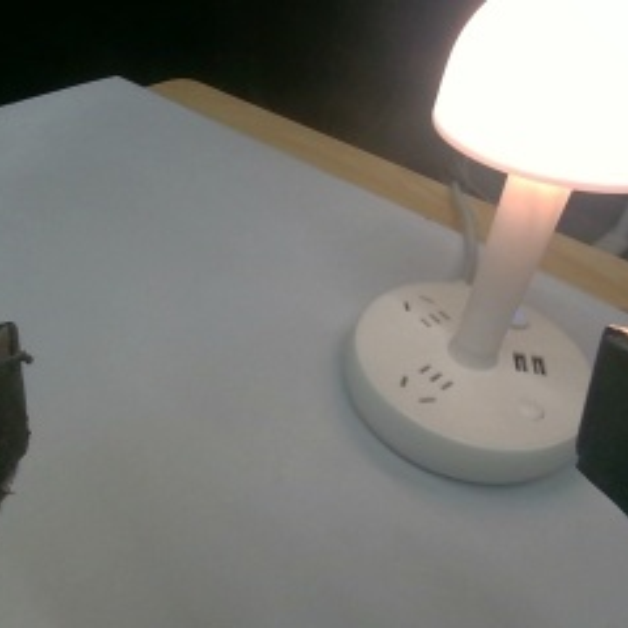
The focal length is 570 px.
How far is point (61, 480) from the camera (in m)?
0.25
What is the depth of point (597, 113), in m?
0.17
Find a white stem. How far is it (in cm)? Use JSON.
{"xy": [535, 202], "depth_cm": 21.3}
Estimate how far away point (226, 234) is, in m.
0.40
